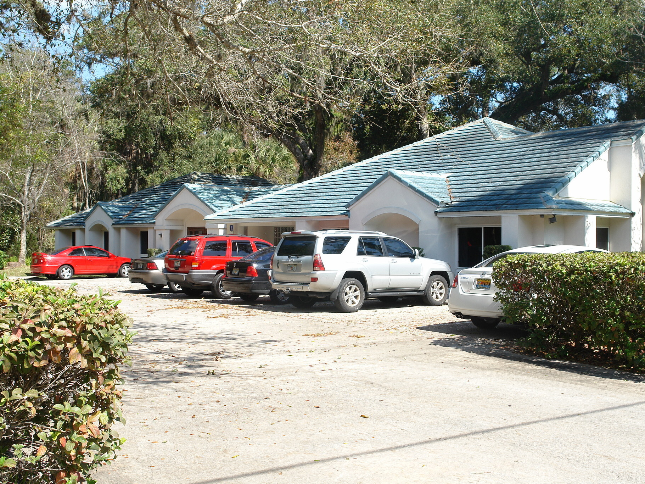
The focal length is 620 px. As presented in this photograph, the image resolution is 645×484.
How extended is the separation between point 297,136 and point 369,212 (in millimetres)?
11996

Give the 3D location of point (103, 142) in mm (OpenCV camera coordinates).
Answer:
(-14479, -6604, 41281)

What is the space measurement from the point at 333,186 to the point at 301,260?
36.5ft

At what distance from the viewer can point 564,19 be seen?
28.9m

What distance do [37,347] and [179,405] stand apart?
10.5ft

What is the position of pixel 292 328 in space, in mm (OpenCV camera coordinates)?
(-586, 1716, 12326)

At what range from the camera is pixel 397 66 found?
16730 millimetres

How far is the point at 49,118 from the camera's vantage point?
103 ft

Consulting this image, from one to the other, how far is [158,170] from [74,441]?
40906mm

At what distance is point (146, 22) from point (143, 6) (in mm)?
653

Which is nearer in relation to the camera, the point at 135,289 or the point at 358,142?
the point at 135,289

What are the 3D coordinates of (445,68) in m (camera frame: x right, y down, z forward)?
(2.35, -3.30, 11.79)

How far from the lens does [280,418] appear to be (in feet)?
19.9

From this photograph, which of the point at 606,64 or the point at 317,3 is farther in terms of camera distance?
the point at 606,64

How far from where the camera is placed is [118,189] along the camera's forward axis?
43.4 m

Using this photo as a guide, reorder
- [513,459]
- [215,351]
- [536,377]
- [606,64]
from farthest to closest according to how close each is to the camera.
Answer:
[606,64] → [215,351] → [536,377] → [513,459]

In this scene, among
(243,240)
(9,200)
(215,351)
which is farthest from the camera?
(9,200)

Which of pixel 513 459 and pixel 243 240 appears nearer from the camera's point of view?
pixel 513 459

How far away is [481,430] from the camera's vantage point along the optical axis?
566 cm

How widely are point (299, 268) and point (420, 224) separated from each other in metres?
7.21

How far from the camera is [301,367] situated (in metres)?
8.55

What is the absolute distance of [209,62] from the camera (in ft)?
39.9

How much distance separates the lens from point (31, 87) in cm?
1941
